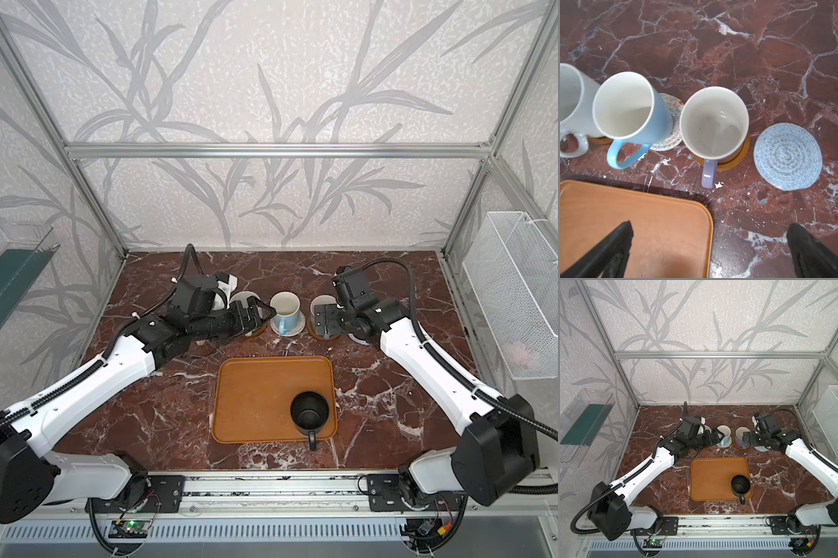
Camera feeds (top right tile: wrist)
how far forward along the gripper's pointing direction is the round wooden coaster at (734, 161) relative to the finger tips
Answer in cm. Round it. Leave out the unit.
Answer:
16
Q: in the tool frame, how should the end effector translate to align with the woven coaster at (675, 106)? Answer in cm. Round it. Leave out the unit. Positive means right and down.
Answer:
-6, -1
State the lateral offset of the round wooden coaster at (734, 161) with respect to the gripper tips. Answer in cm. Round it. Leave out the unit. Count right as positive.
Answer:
5
